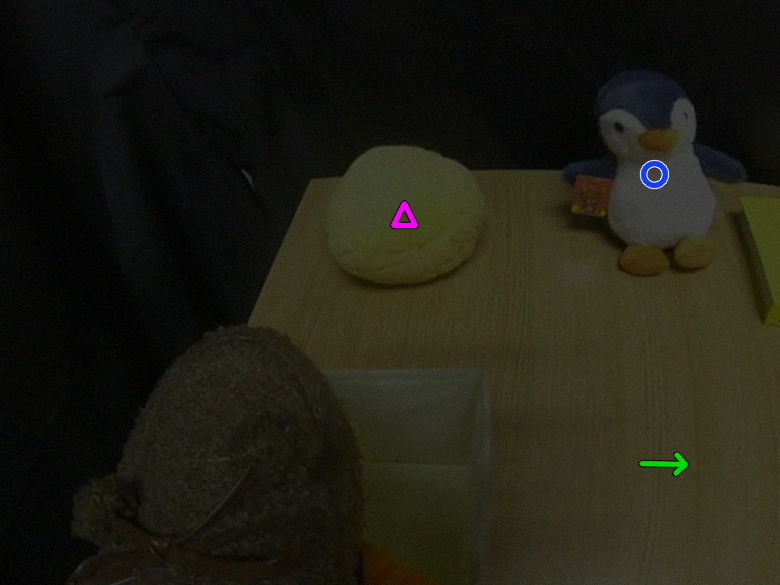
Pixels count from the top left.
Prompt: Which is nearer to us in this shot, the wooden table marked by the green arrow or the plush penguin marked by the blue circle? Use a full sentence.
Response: Comparing the wooden table marked by the green arrow with the plush penguin marked by the blue circle, the nearer to the camera is the wooden table.

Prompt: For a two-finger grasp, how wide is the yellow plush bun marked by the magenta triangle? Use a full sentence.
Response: The yellow plush bun marked by the magenta triangle is roughly 15.5 cm across.

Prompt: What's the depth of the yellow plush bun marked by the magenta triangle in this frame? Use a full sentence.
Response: Measured from the camera, the yellow plush bun marked by the magenta triangle is 45.7 cm away.

